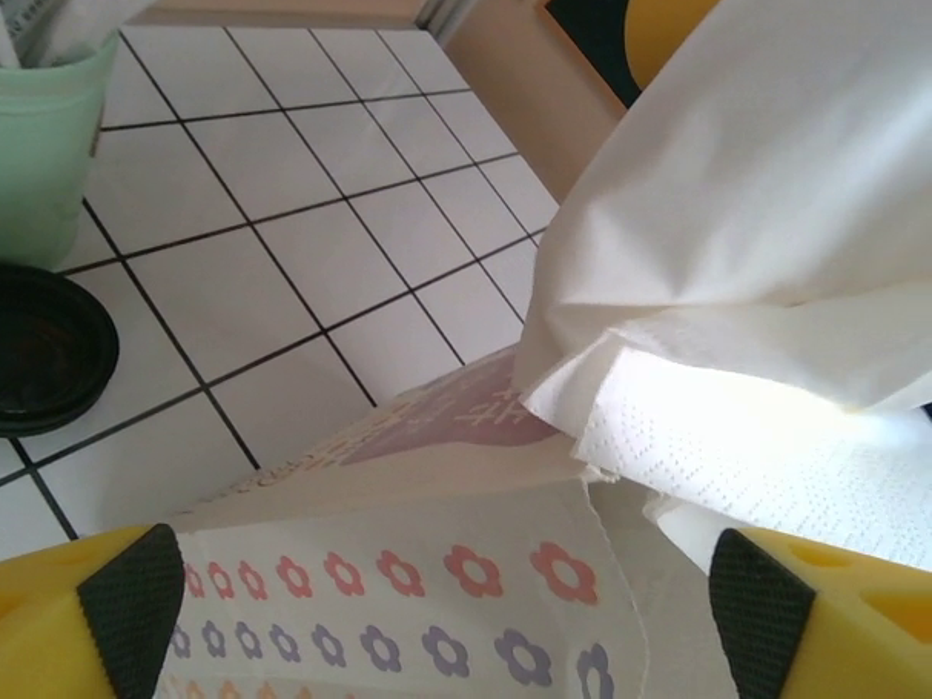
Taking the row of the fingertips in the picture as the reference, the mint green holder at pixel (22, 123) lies above it.
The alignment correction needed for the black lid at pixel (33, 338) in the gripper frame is 0.216 m left and 0.071 m down.
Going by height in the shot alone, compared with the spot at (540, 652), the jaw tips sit higher.
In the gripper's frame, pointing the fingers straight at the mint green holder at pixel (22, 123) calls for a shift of 0.171 m left and 0.040 m up.
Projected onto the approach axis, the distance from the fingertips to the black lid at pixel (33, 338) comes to 0.213 m.
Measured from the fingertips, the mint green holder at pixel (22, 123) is 0.256 m away.
